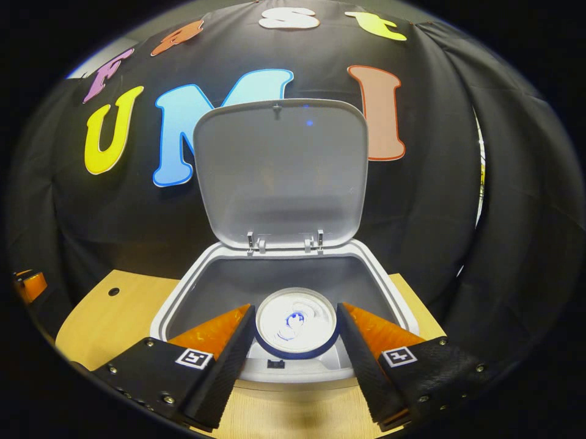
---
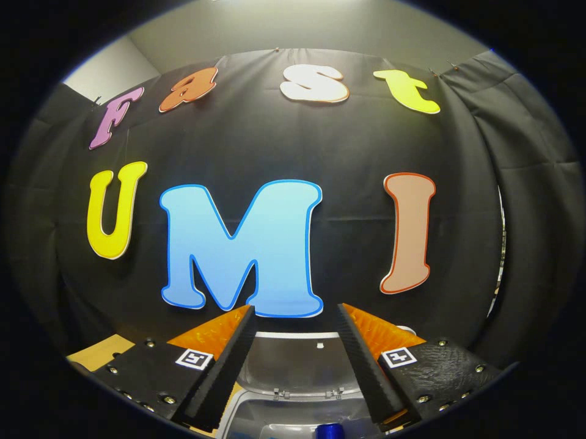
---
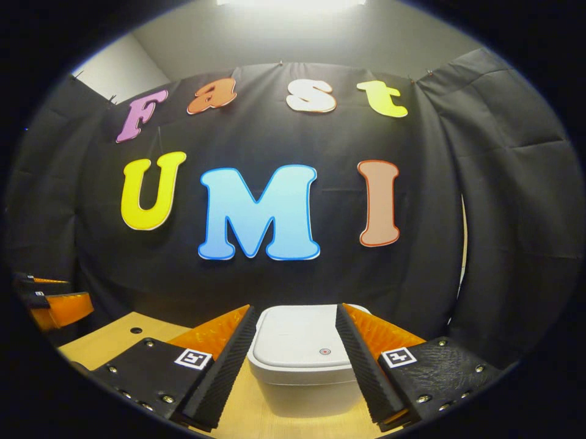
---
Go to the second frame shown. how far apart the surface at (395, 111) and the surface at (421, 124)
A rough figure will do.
About 9 centimeters apart.

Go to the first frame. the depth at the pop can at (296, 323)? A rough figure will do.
I'd estimate 12 centimeters.

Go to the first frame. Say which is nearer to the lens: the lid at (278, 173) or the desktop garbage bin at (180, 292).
the desktop garbage bin

